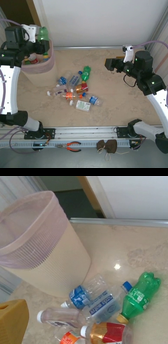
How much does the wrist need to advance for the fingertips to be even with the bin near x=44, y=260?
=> 13.2 inches
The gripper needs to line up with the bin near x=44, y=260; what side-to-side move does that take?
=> left 6.2 inches
